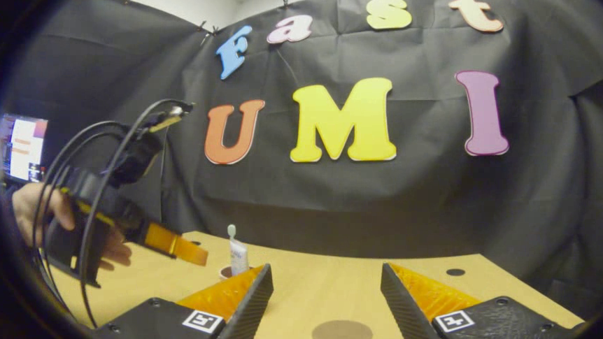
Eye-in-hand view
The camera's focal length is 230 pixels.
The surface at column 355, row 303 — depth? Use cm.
38.4 centimeters
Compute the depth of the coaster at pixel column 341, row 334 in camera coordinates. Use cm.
27.4 centimeters
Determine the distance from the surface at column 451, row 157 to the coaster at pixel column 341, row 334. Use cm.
56.2 centimeters
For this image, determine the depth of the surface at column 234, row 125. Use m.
0.923 meters
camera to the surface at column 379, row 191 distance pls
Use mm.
626 millimeters
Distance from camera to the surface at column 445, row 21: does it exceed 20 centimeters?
yes
